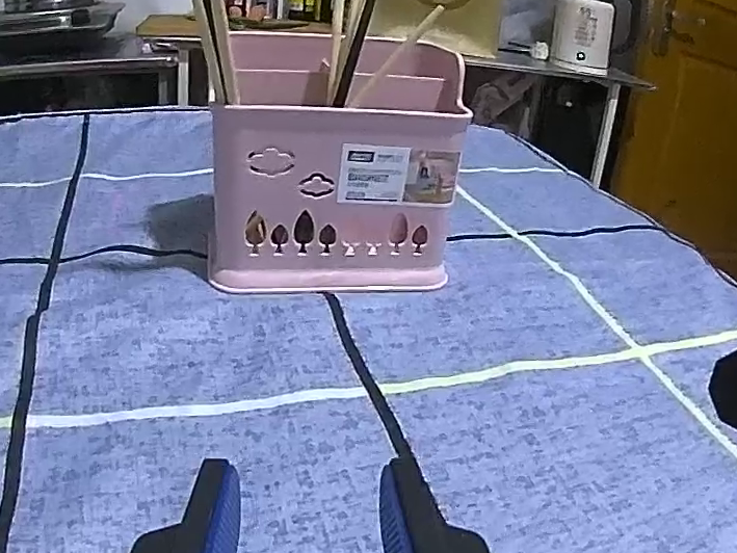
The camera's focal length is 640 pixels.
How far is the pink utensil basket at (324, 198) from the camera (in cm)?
36.0
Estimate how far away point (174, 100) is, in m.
1.24
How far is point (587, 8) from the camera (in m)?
1.23
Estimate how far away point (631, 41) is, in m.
1.30
